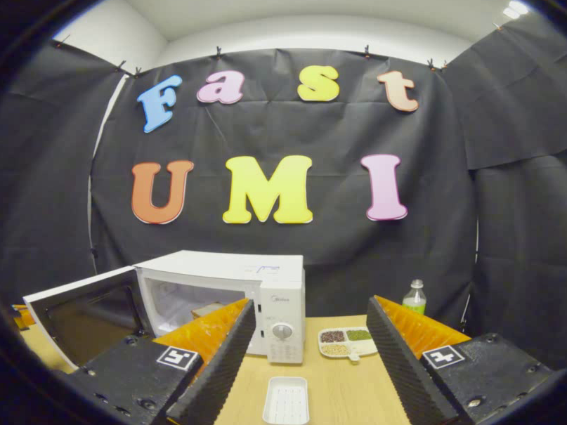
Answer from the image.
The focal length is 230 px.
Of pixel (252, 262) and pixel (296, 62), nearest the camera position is pixel (252, 262).
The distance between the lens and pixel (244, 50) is 33.8 inches.
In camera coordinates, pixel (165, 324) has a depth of 19.0 inches.
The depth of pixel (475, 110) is 24.3 inches.
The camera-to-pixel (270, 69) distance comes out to 33.5 inches.
